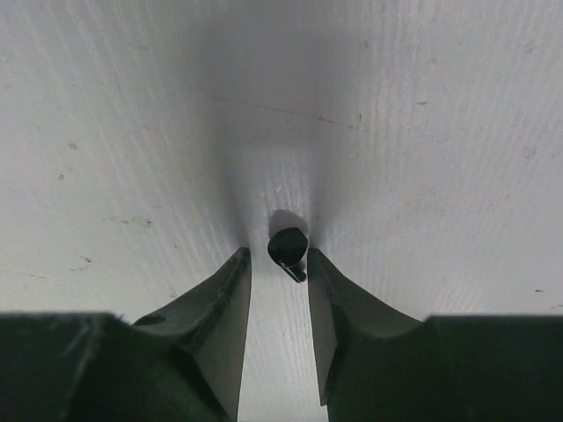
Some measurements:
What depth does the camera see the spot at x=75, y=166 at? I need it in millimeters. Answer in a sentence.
The depth of the spot at x=75, y=166 is 126mm.
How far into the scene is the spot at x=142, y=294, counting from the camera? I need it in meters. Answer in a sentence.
The z-distance from the camera to the spot at x=142, y=294 is 0.178m.
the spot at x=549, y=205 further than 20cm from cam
No.
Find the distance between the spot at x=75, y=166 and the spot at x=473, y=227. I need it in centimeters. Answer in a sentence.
distance from the spot at x=75, y=166 to the spot at x=473, y=227 is roughly 15.7cm
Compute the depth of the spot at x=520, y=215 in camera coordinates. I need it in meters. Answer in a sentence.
Seen from the camera, the spot at x=520, y=215 lies at a depth of 0.134m.
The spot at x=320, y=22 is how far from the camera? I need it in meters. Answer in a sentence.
The spot at x=320, y=22 is at a depth of 0.092m.
